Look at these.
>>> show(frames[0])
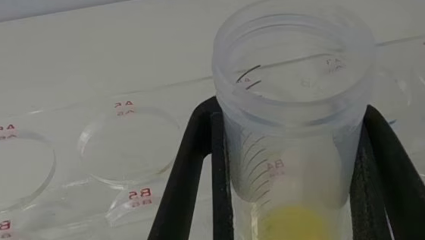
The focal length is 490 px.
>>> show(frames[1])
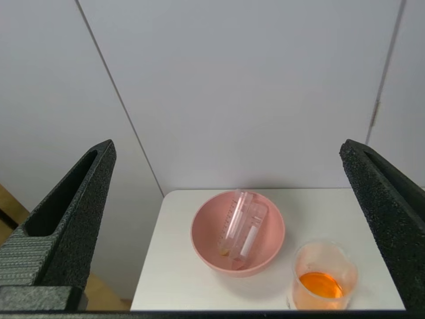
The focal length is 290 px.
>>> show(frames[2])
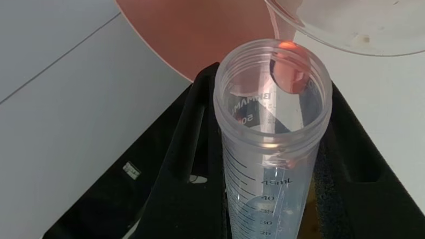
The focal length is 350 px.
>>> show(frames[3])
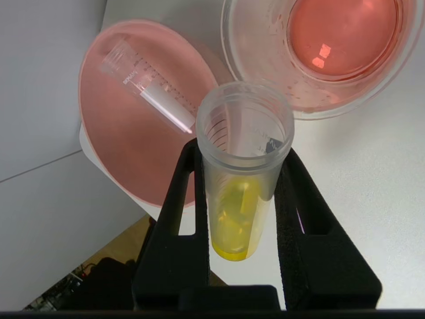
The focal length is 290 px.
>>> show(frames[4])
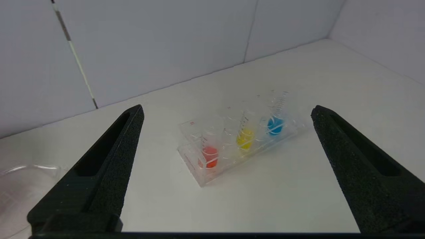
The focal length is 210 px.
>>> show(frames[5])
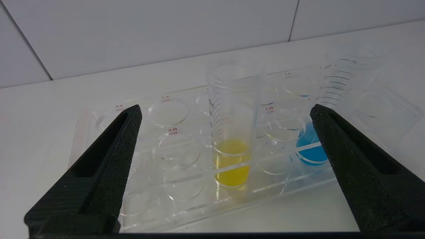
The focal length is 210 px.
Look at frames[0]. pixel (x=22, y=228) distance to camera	8.5 inches
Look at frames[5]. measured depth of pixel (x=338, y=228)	6.7 inches
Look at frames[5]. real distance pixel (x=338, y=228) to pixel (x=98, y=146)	7.3 inches
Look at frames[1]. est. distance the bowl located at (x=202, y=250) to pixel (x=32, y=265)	16.9 inches
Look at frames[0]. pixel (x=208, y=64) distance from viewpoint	11.1 inches
